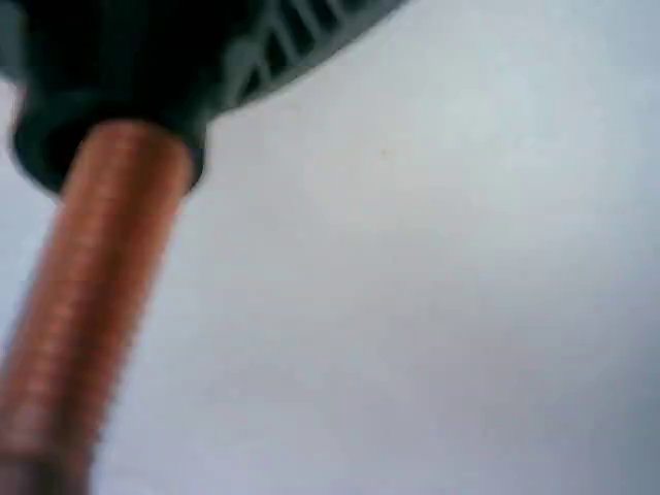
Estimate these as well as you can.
[request] Estimate the camera's range to point (651, 451). No need to be exact.
[reply] 191 millimetres.
